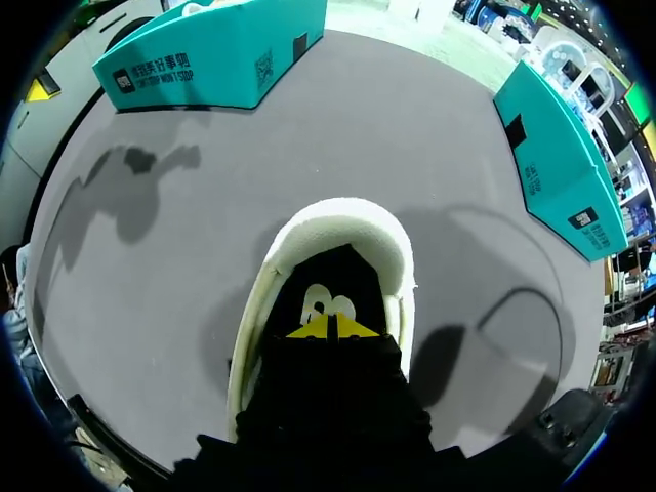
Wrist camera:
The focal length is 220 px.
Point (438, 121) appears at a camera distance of 25 cm.
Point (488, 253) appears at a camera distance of 19 cm.
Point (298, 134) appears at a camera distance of 21 cm.
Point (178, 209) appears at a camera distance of 18 cm.
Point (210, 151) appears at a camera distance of 20 cm.
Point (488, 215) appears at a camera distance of 21 cm.
